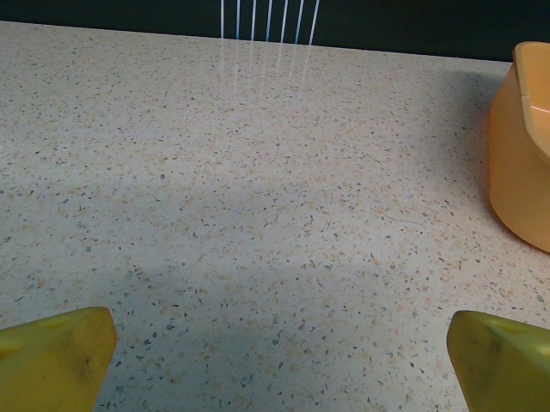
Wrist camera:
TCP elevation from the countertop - 8 cm
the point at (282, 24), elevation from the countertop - 2 cm
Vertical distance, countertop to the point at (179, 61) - 0 cm
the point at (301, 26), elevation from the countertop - 2 cm
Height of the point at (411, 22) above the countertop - 3 cm
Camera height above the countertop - 17 cm
